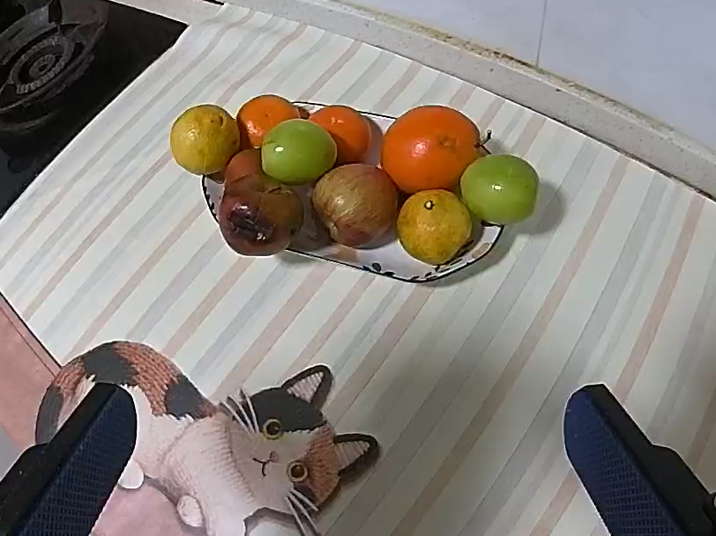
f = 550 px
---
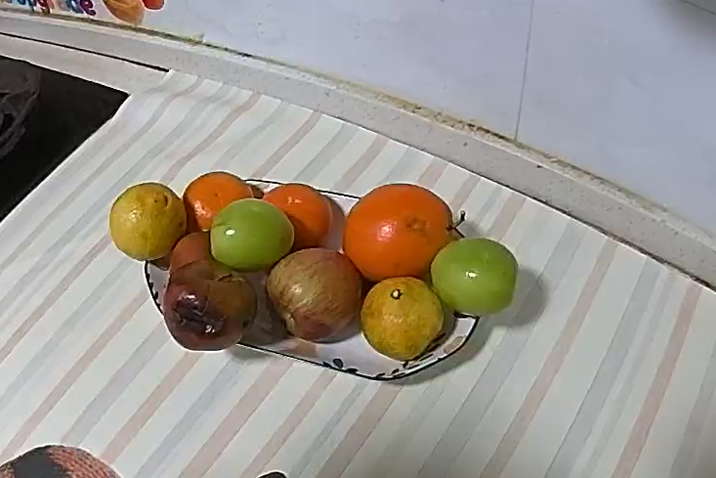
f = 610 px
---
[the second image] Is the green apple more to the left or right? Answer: right
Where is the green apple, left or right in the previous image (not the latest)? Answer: right
